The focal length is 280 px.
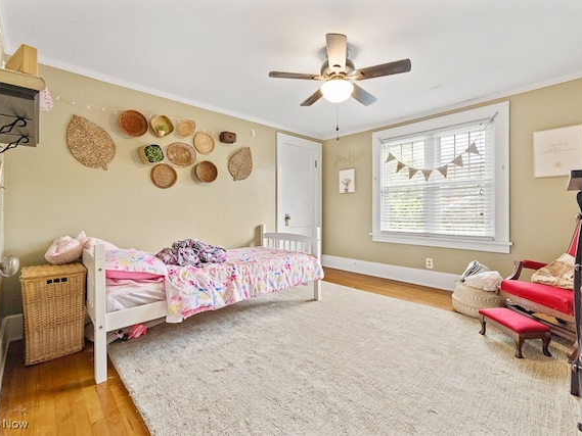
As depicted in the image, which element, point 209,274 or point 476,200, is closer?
point 209,274

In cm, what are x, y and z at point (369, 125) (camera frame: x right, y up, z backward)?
(122, 143, -435)

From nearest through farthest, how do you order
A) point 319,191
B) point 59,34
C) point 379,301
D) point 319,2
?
point 319,2
point 59,34
point 379,301
point 319,191

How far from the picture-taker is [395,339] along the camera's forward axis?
2.26 metres

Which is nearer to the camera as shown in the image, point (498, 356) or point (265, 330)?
point (498, 356)

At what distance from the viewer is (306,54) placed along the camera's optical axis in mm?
2419

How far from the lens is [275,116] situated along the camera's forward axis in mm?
4078

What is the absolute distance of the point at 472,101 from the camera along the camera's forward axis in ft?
11.1

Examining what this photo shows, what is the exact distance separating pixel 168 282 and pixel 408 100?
3247 mm

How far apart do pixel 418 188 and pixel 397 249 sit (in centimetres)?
94

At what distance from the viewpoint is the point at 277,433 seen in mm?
1341

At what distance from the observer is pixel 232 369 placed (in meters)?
1.88

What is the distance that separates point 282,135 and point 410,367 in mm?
3625

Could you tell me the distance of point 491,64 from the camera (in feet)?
8.40

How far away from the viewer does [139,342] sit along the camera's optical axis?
7.36 ft

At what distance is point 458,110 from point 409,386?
10.8ft

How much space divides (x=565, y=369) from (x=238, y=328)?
7.72 feet

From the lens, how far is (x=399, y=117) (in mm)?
4010

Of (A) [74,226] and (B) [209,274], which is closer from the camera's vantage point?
(B) [209,274]

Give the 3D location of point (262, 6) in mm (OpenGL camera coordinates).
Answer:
(-186, 1388, -1869)

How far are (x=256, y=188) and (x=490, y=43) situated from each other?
3.04m

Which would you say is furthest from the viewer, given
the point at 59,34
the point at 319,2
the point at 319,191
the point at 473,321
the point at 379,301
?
the point at 319,191

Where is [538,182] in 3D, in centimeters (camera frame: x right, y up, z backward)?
(262, 38, -293)
